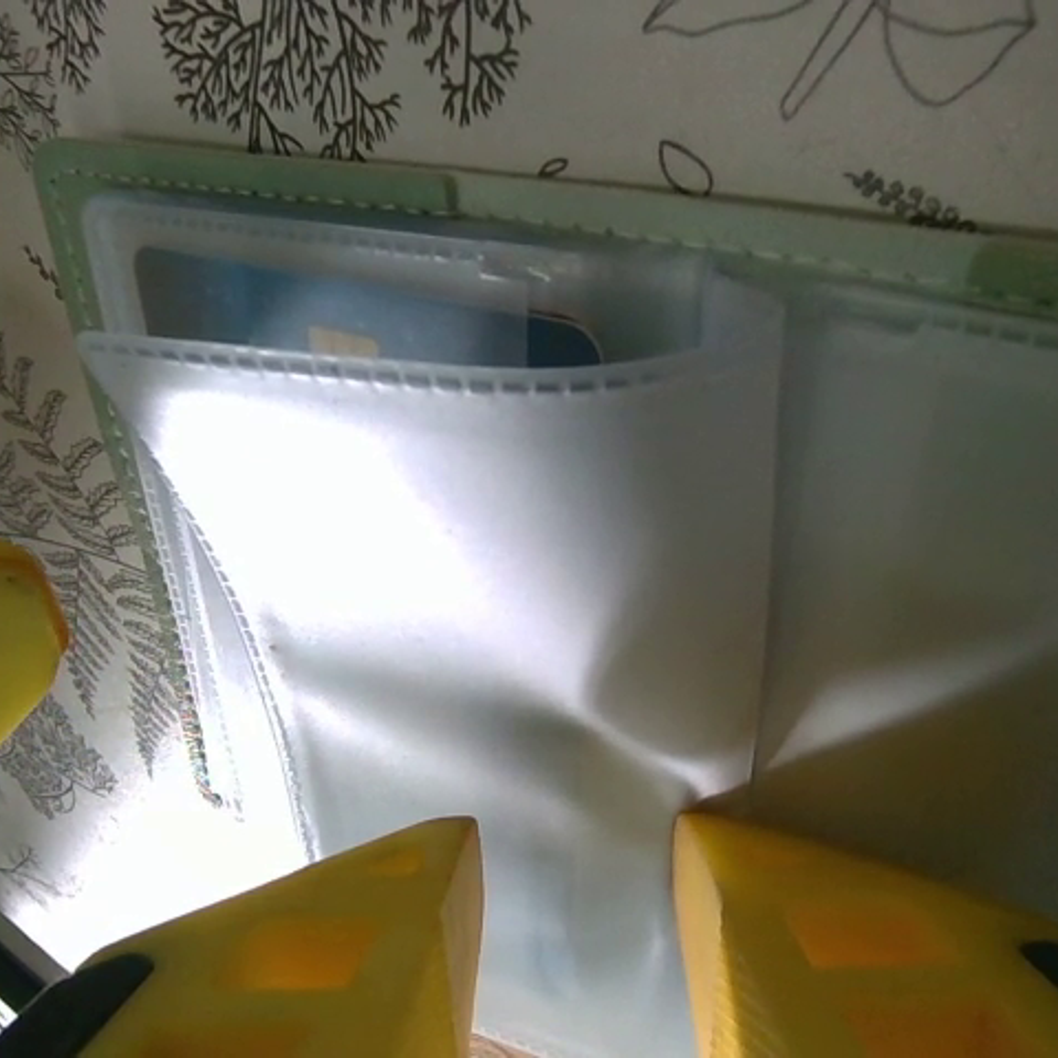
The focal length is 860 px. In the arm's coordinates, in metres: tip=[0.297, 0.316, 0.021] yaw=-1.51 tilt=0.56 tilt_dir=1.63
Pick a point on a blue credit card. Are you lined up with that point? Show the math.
Blue credit card: pixel (201, 298)
Where the gripper would land: (601, 833)
Offset right in the image: about -0.042 m
Offset up in the image: about 0.057 m
Image right, in the arm's axes = (cos(yaw), sin(yaw)) = (cos(-1.51), sin(-1.51)) = (0.061, -0.998)
Image up, in the arm's axes = (-sin(yaw), cos(yaw)) = (0.998, 0.061)
Move = offset right * image right + offset up * image up = -0.042 * (0.061, -0.998) + 0.057 * (0.998, 0.061) = (0.054, 0.045) m
New position = tip + move = (0.297, 0.316) + (0.054, 0.045) = (0.351, 0.361) m
Length of the move = sqrt(0.054^2 + 0.045^2) = 0.070 m
Lined up (within 0.02 m)? 0.070 >= 0.02, so no
